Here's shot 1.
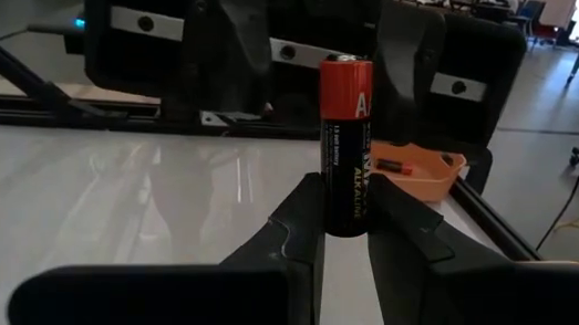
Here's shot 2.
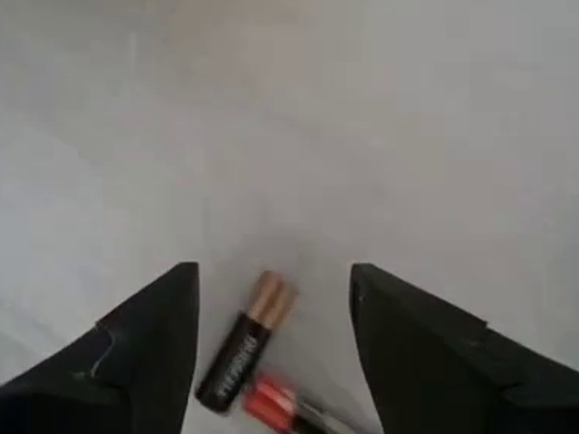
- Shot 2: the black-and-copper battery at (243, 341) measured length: 0.050 meters
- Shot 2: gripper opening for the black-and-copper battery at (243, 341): 0.013 meters
